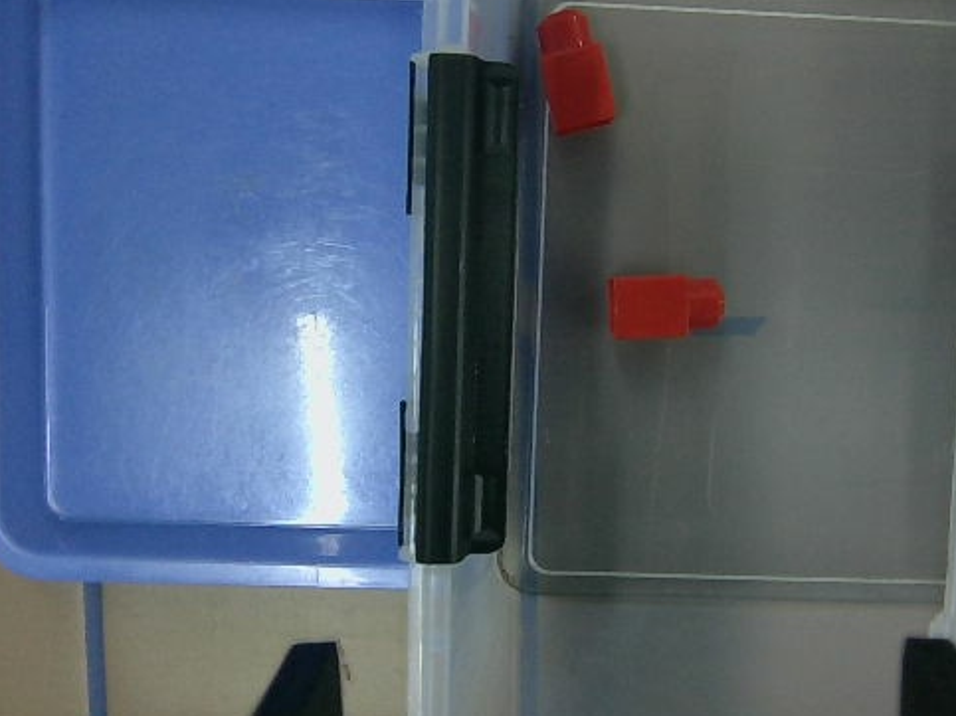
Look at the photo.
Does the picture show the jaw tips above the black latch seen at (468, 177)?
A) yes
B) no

B

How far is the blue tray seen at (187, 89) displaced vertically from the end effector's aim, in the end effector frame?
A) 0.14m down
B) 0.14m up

B

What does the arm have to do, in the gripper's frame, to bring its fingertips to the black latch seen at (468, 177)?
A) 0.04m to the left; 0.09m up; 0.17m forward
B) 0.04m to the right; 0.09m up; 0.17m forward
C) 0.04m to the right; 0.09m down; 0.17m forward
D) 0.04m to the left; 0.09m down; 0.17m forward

A

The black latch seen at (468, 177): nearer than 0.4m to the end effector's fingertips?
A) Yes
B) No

A

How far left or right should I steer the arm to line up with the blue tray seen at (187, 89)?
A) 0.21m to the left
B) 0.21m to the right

A

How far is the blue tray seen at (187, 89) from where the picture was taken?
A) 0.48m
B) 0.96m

A

